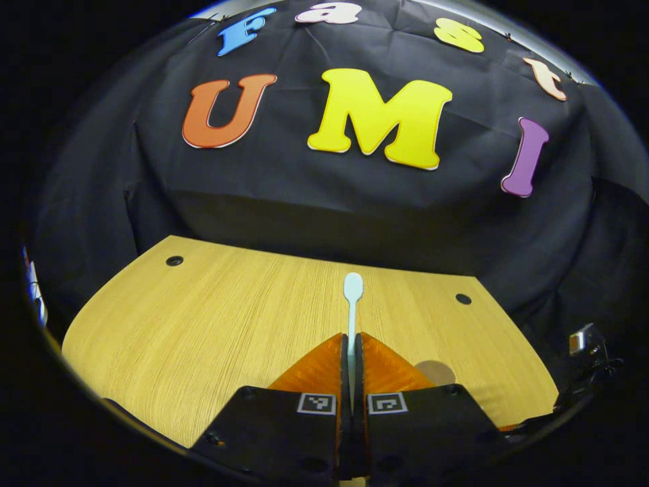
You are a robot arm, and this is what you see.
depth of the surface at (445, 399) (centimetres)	5.3
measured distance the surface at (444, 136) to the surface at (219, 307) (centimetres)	71.1
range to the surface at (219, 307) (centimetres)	39.1
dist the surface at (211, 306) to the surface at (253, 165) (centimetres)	39.8
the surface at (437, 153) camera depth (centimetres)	47.1
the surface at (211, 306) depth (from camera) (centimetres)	38.9
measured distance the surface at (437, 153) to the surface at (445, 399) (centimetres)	59.5
